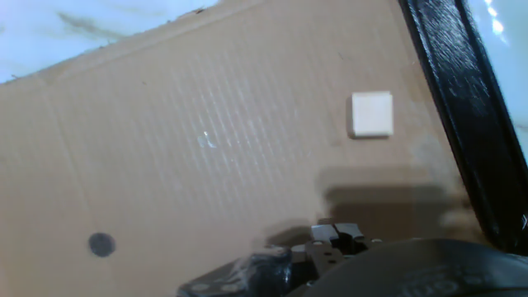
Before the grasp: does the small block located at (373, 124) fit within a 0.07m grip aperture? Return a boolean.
true
